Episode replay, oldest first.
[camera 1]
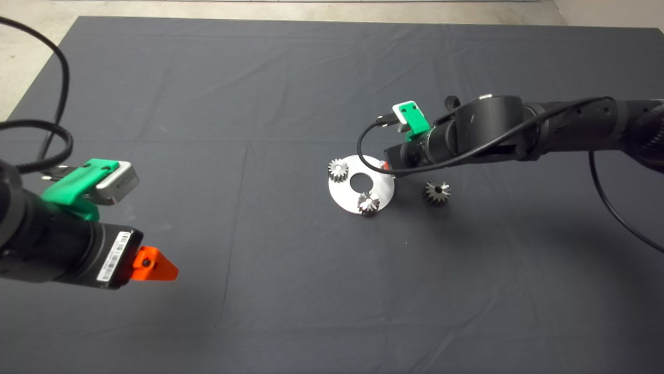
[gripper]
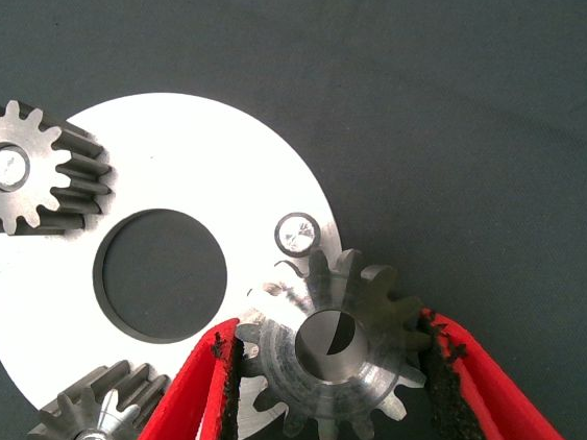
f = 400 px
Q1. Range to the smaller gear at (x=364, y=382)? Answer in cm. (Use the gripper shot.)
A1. 8.2 cm

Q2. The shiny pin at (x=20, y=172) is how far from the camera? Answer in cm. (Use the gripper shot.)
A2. 12.8 cm

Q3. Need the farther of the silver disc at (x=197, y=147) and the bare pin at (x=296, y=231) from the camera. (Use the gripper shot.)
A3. The silver disc

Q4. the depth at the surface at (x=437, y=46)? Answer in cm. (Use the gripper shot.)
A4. 16.4 cm

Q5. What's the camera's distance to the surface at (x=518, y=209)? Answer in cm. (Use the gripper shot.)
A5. 16.2 cm

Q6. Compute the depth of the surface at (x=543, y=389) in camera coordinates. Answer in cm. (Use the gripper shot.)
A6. 15.8 cm

